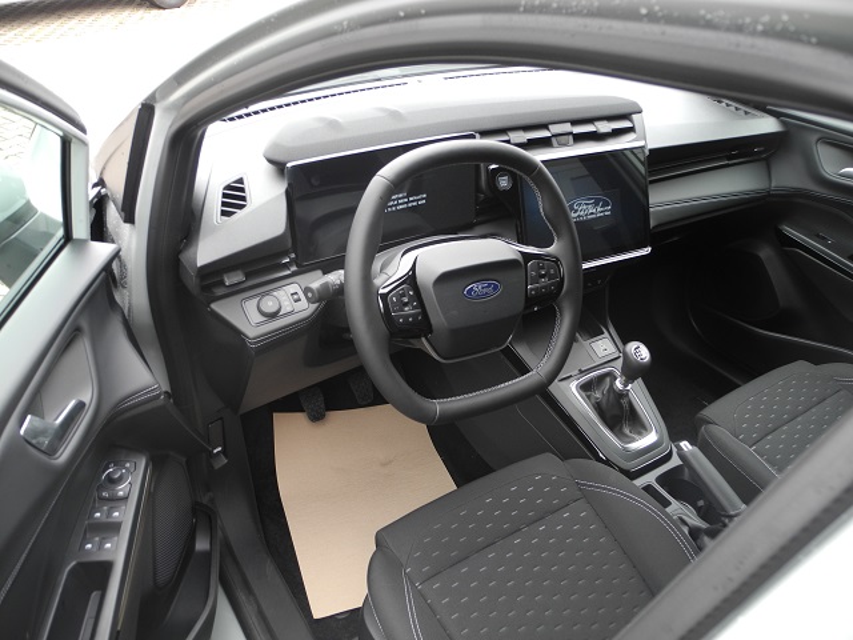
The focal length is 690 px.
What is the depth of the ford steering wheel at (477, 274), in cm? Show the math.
Endpoints: (462, 139), (462, 418)
Physical span ≈ 37.7 cm
Span in the image = 418 - 139 = 279 px
Depth = focal length * physical span / span in the image = 690 * 37.7 / 279 = 93.2 cm
